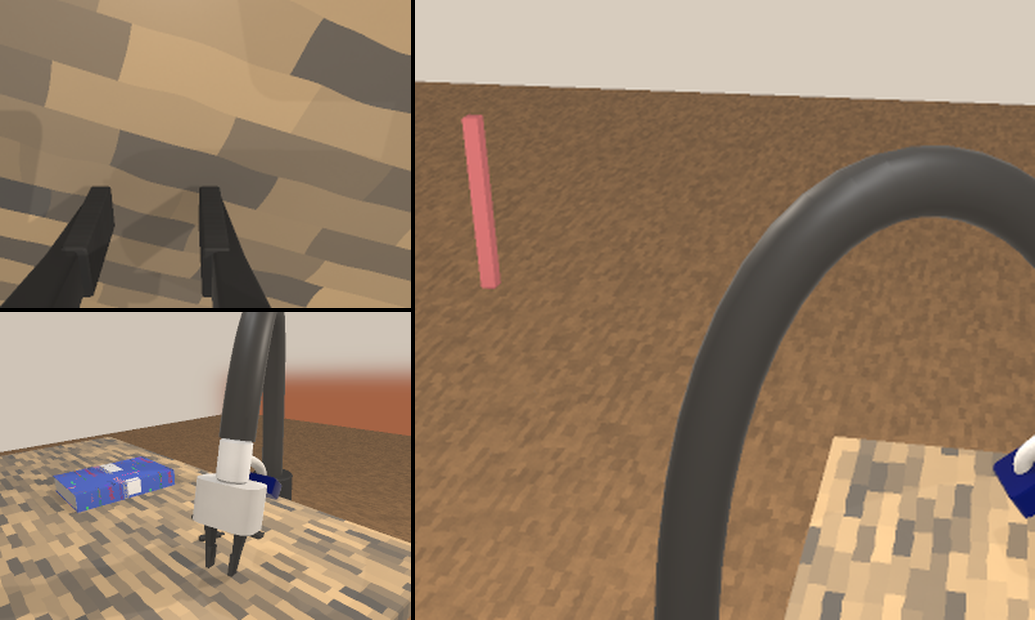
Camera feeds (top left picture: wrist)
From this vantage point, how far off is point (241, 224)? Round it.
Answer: 12 cm
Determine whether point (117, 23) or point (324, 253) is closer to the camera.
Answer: point (117, 23)
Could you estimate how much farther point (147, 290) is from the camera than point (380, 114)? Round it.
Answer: 5 cm
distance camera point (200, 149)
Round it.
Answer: 11 cm
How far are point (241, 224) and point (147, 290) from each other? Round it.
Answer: 5 cm
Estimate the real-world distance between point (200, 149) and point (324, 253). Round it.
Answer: 6 cm
